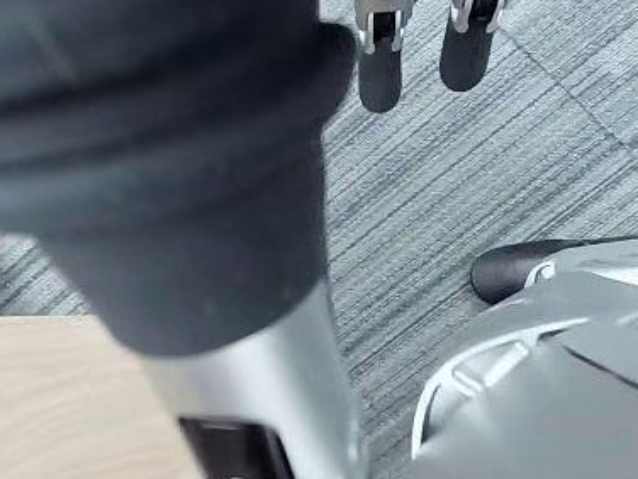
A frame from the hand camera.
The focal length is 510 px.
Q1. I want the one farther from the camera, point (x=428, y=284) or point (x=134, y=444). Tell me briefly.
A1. Point (x=428, y=284) sits farther back.

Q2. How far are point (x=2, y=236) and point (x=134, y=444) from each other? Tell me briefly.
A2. About 44.4 cm apart.

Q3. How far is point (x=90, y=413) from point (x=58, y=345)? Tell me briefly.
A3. Around 7.5 cm.

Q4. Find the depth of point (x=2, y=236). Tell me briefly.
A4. Close to 76.5 cm.

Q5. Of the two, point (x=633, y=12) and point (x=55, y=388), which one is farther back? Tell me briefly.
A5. Point (x=633, y=12) is deeper.

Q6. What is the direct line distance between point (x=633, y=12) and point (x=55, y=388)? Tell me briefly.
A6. Approximately 70.3 cm.

